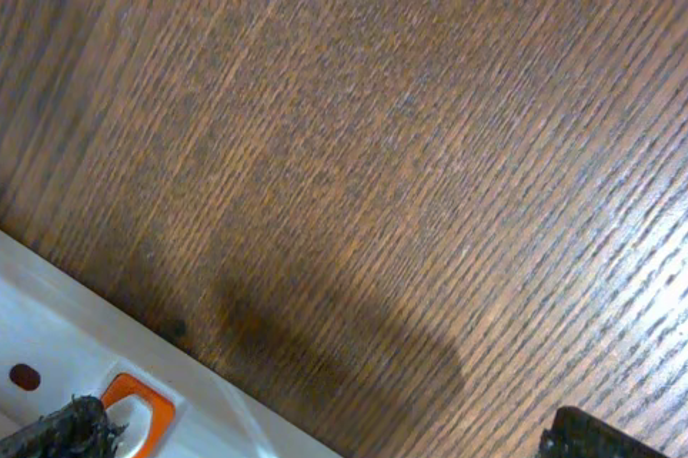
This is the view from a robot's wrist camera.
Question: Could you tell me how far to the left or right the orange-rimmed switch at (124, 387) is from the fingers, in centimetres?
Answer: 4.6 cm left or so.

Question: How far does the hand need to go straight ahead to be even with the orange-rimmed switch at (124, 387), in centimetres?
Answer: 0.9 cm forward.

